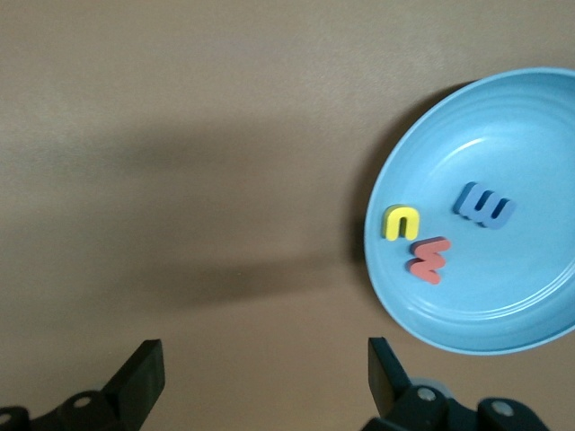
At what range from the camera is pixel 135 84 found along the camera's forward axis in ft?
0.72

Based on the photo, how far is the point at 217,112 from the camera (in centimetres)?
22.5

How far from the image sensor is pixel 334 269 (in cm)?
25.7

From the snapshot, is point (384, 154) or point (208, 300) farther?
point (208, 300)

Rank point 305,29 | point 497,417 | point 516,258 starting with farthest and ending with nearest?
point 516,258
point 305,29
point 497,417

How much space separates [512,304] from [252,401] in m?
0.22

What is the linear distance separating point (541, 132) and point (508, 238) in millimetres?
76

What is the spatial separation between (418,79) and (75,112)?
222 mm

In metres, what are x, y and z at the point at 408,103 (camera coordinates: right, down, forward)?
(0.078, -0.075, 0.228)

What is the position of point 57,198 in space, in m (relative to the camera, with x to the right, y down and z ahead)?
(-0.159, -0.012, 0.235)

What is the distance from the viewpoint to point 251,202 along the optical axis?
9.50 inches

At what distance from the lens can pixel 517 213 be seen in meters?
0.25

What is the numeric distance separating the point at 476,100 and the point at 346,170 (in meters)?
0.09

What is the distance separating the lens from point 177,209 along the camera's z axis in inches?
9.47

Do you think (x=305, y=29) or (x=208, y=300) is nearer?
(x=305, y=29)

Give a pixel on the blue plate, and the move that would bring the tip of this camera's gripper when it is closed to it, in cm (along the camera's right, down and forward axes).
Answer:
[539, 314], offset (19.9, 1.4, 9.6)

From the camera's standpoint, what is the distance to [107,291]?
254 mm

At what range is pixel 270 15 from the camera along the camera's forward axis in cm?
21.1
